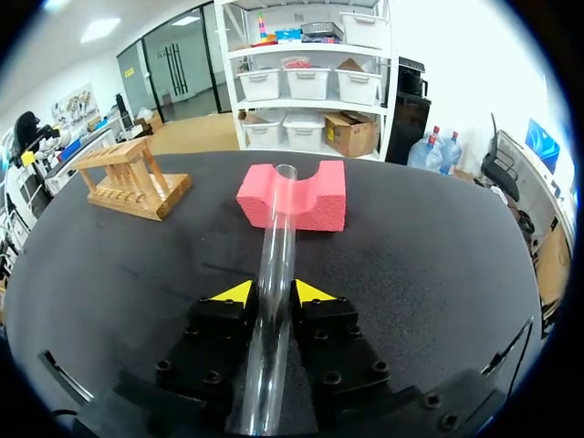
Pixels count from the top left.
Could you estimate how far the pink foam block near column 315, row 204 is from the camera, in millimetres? 138 millimetres, roughly.
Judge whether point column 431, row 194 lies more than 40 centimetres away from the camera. nope
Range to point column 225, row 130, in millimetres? Around 2449 millimetres.
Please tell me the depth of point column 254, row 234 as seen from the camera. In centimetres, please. 16.3 centimetres from the camera.
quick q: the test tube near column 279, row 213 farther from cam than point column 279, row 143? nope
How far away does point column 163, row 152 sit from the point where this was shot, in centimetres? I'd estimate 223.2 centimetres.
